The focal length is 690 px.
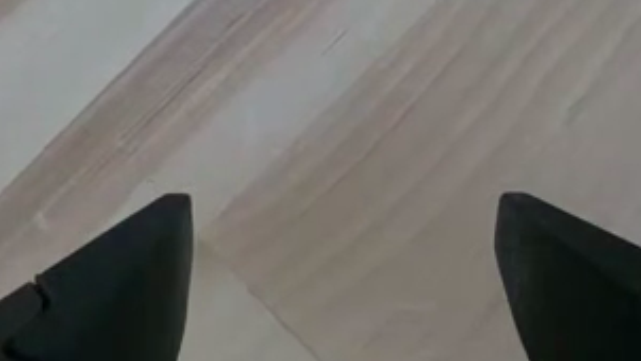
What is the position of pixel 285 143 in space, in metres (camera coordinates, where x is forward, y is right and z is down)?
(0.186, -0.010, -0.010)

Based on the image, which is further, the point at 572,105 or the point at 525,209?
the point at 572,105

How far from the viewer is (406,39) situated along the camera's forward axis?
18.4 centimetres

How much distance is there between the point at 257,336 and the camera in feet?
0.62

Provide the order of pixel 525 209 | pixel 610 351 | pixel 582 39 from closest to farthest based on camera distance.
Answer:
pixel 610 351 → pixel 525 209 → pixel 582 39

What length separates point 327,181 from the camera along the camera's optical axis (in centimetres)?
18.7

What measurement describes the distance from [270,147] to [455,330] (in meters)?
0.07

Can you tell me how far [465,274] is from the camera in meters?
0.19

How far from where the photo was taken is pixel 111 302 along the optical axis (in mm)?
72

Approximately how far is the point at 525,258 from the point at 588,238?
0.01 metres

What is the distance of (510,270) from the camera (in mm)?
105

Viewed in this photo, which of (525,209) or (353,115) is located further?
(353,115)

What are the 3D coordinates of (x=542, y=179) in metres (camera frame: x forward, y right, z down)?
(0.186, 0.059, -0.001)

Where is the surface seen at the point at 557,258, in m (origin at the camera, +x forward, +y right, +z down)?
(0.089, 0.030, 0.010)

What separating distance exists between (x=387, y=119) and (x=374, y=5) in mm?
31

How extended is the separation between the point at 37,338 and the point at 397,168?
0.13m

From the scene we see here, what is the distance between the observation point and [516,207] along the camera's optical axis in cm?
10.4

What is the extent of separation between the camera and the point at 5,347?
6.2cm

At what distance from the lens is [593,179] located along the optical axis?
0.19 meters

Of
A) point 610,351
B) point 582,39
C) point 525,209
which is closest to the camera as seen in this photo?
point 610,351

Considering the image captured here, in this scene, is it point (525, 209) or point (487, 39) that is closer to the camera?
point (525, 209)

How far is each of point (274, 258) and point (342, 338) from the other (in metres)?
0.03

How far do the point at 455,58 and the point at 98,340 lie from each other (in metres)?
0.14
